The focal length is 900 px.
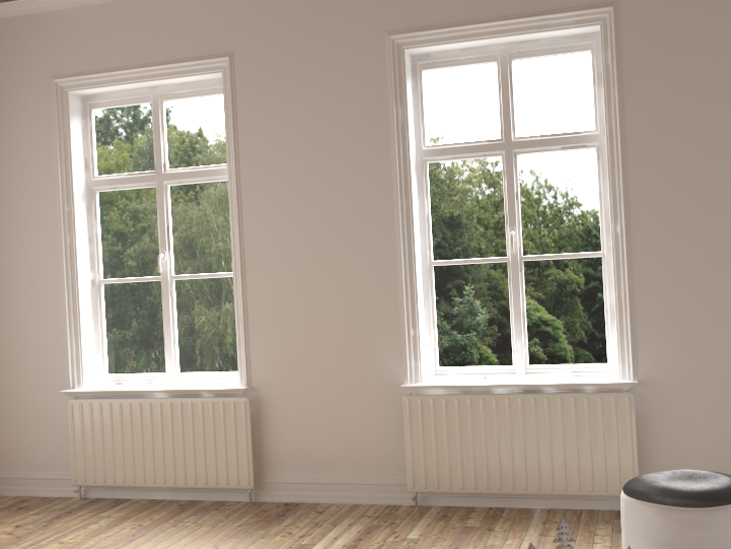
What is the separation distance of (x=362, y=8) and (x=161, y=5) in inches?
49.6

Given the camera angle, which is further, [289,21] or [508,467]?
[289,21]

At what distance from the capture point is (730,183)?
14.6 ft

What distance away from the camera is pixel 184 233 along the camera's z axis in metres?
5.60

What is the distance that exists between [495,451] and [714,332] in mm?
1272

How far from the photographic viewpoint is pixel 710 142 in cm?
448

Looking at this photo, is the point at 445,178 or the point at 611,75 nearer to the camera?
the point at 611,75

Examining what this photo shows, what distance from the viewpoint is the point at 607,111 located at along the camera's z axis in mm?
4649

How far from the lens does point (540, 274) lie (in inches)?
195

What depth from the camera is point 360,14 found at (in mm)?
5010

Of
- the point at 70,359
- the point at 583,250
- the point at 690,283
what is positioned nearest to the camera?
the point at 690,283

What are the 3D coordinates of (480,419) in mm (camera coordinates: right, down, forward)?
(610, 772, 4783)

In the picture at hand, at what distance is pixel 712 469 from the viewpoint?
4.51 m

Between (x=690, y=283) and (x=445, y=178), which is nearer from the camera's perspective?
(x=690, y=283)

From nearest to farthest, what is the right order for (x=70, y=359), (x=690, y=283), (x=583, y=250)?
1. (x=690, y=283)
2. (x=583, y=250)
3. (x=70, y=359)

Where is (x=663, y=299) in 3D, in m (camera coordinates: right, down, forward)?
(1.52, 0.13, 4.56)

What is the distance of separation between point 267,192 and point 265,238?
0.88ft

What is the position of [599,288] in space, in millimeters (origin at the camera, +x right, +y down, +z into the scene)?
(1270, 77, 4859)

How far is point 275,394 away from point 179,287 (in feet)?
3.17

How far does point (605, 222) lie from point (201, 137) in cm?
248

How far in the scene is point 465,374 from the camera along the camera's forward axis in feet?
16.6

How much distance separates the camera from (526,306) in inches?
196

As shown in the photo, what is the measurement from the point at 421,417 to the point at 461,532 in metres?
0.69
